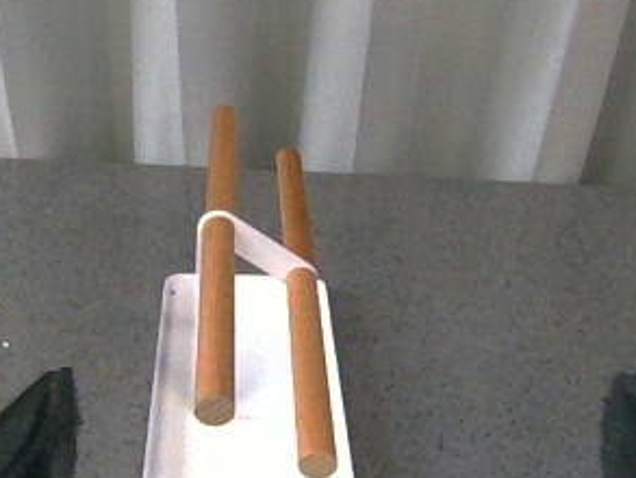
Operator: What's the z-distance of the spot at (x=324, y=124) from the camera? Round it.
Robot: The spot at (x=324, y=124) sits about 72 cm away.
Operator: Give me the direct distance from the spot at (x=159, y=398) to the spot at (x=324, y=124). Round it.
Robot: 31 cm
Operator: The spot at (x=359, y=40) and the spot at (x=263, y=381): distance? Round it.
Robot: roughly 29 cm
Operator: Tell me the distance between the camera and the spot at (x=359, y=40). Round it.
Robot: Its depth is about 67 cm.
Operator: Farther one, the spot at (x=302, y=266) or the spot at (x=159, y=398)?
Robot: The spot at (x=159, y=398) is deeper.
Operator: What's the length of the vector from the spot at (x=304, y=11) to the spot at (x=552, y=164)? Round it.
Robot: 24 cm or so.
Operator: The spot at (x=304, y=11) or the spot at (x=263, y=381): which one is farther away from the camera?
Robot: It's the spot at (x=304, y=11).
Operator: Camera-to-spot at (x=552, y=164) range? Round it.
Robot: The spot at (x=552, y=164) sits about 74 cm away.
